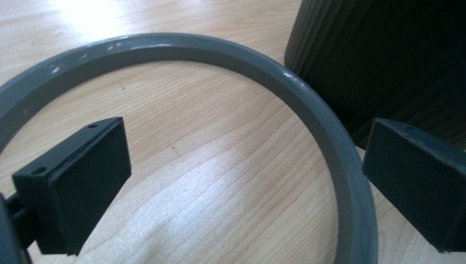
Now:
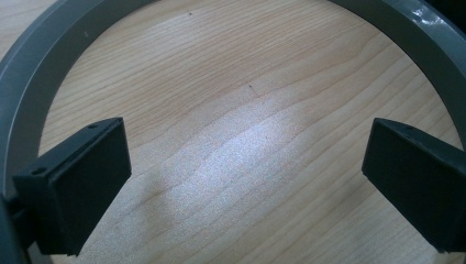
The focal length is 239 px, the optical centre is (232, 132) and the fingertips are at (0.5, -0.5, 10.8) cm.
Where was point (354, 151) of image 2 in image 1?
[256, 194]
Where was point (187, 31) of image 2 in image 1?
[121, 103]
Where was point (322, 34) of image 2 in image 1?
[232, 100]
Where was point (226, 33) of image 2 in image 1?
[155, 103]
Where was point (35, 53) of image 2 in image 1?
out of view
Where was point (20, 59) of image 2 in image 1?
out of view
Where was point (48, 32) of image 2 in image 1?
out of view
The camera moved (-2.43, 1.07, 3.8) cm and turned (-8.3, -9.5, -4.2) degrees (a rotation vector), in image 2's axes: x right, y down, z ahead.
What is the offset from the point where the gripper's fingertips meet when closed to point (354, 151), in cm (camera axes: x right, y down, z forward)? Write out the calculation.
Same point in image 1: (256, 194)
Lens distortion: small
Corrected for the turn = (256, 194) rotated by (8.3, 9.5, 4.2) degrees = (292, 162)
Disparity in x = 292 - 354 = -62 px
Pixels from centre = 292 - 232 = 60 px
Depth = (focal length · move right - pixels from centre · move ahead) / disparity = (239 · (-2.43) - 60 · 3.8) / (-62) = (-580.77 - 228) / (-62) = -808.77 / (-62) = 13.0 cm
Right of the camera = (x - centre x) · depth / focal length = (354 - 232) · 13.0 / 239 = 6.6 cm
Down from the camera = (y - centre y) · depth / focal length = (151 - 132) · 13.0 / 239 = 1.0 cm
Offset = (right, down, depth) - fingertips = (6.6, 1.0, 13.0) - (0.5, -0.5, 10.8) = (6.1, 1.5, 2.2) cm
Would the fingertips close on that exact spot? no
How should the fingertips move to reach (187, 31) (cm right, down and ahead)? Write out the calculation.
Same point in image 1: (121, 103)
Lens distortion: small
Corrected for the turn = (121, 103) rotated by (8.3, 9.5, 4.2) degrees = (167, 63)
Disparity in y = 63 - 31 = 32 px
Pixels from centre = 63 - 132 = -69 px
Depth = (focal length · move down - pixels from centre · move ahead) / disparity = (239 · 1.07 - (-69) · 3.8) / 32 = (255.73 - (-262.2)) / 32 = 517.93 / 32 = 16.2 cm
Right of the camera = (x - centre x) · depth / focal length = (187 - 232) · 16.2 / 239 = -3.1 cm
Down from the camera = (y - centre y) · depth / focal length = (31 - 132) · 16.2 / 239 = -6.8 cm
Offset = (right, down, depth) - fingertips = (-3.1, -6.8, 16.2) - (0.5, -0.5, 10.8) = (-3.6, -6.3, 5.4) cm
Would the fingertips close on that exact spot? no
